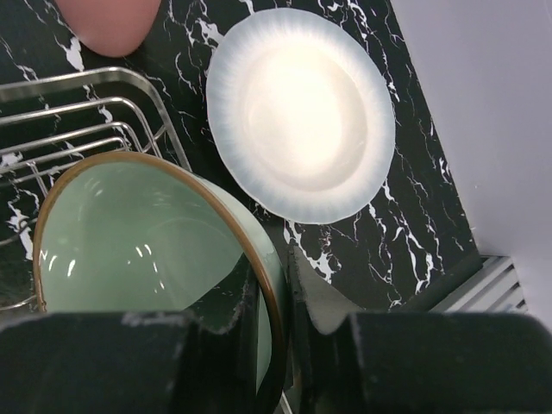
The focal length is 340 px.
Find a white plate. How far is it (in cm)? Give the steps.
Position in the image: (302, 118)
Edge pixels: (239, 23), (362, 207)
Apparent size = √((362 - 239)² + (207 - 23)²) = 221 px
True size ≈ 20.7 cm
Depth = focal length · true size / apparent size = 340 · 20.7 / 221 = 31.8 cm
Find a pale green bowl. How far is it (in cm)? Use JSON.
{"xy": [136, 235], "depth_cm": 16.5}
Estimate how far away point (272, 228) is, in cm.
34.2
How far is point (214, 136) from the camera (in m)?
0.279
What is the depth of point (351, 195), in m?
0.340
